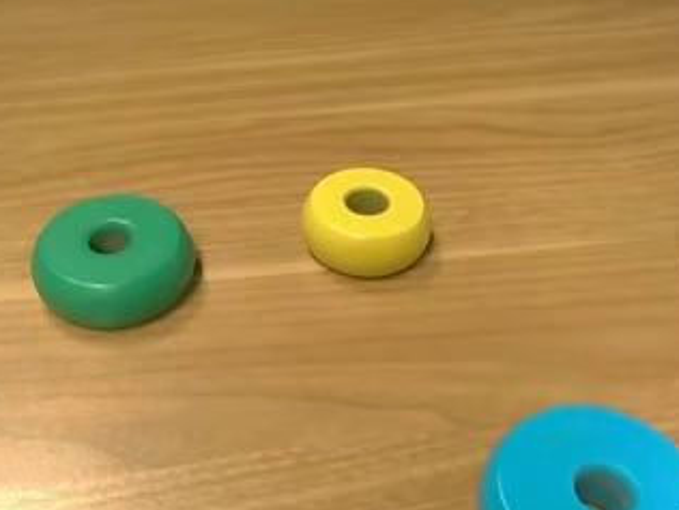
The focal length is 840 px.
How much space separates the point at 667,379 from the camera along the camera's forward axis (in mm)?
285

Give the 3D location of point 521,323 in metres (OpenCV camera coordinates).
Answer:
(0.063, 0.024, 0.300)

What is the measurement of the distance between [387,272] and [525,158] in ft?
0.347

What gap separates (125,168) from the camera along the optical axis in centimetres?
35.8

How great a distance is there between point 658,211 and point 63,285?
237 millimetres

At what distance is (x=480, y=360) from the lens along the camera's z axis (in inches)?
11.28

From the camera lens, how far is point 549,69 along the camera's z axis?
0.440 m

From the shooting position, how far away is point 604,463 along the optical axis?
9.23 inches

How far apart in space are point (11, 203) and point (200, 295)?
0.098 m

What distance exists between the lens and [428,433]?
10.32 inches

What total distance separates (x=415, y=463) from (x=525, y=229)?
12.4 centimetres

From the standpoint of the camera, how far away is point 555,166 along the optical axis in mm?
374

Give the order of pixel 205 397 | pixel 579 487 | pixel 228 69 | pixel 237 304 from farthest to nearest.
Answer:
pixel 228 69
pixel 237 304
pixel 205 397
pixel 579 487

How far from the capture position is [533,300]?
310 mm

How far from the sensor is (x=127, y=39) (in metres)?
0.447

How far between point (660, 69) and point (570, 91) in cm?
5.7

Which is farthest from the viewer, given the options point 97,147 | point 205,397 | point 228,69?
point 228,69

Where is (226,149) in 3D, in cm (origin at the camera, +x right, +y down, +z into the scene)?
(-5.1, -4.7, 37.3)

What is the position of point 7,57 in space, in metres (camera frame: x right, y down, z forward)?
(-0.173, -0.103, 0.427)

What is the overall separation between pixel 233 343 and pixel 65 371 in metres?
0.057

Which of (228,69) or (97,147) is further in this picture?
(228,69)

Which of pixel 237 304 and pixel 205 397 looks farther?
pixel 237 304

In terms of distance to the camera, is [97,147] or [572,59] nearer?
[97,147]
